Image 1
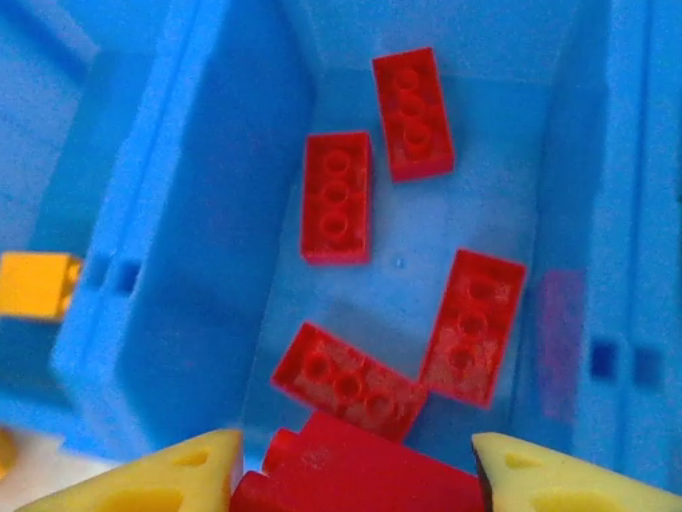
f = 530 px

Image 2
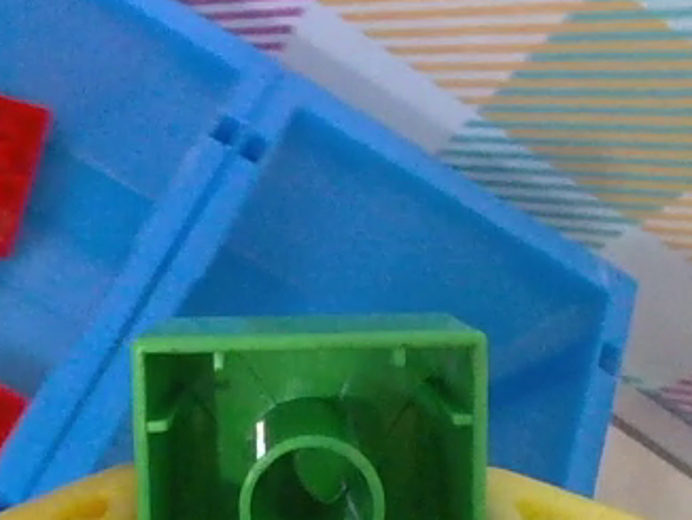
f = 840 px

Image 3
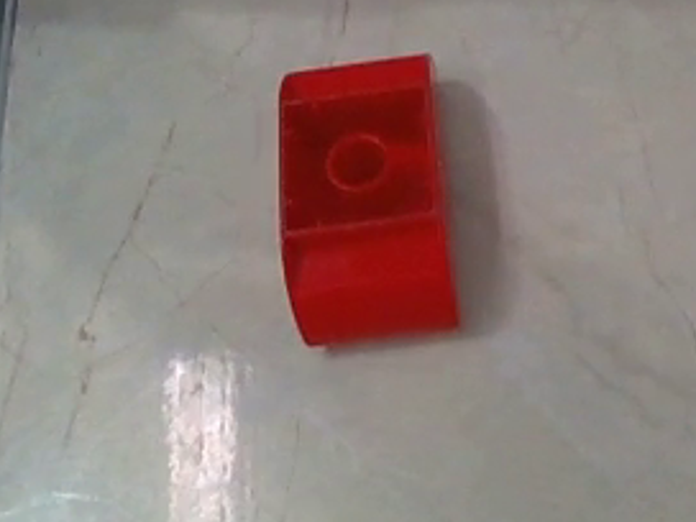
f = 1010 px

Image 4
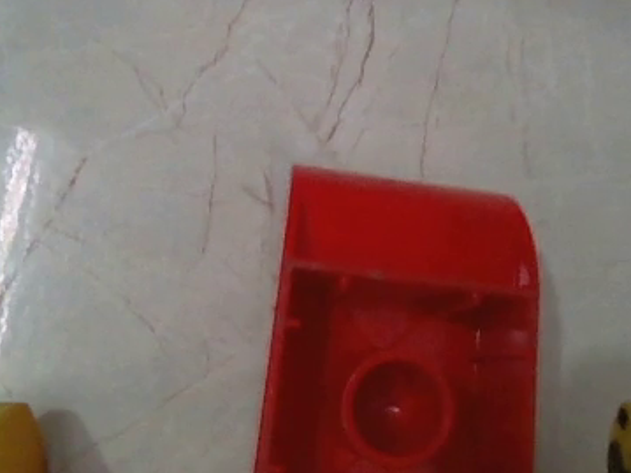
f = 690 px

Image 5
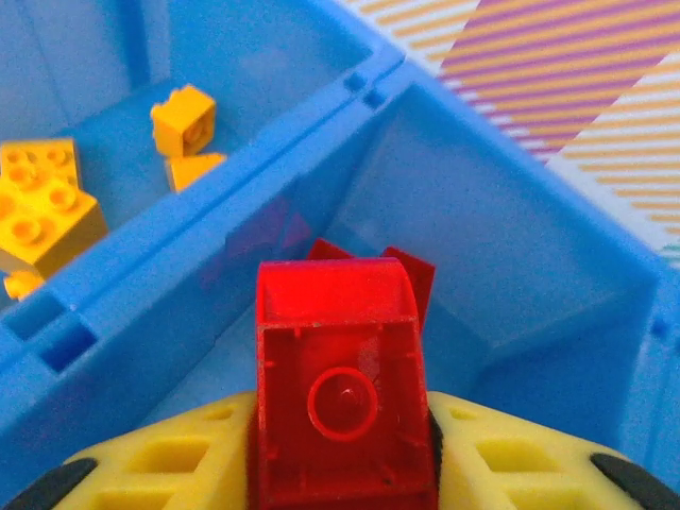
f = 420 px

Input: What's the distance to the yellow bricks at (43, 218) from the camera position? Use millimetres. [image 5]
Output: approx. 146 mm
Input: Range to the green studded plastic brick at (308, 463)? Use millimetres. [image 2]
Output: approx. 87 mm
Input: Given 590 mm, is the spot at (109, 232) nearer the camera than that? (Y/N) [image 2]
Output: Y
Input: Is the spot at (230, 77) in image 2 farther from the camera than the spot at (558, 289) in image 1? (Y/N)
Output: Y
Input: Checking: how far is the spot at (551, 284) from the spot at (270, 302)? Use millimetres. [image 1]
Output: approx. 137 mm
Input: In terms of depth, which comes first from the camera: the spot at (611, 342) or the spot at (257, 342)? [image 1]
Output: the spot at (611, 342)
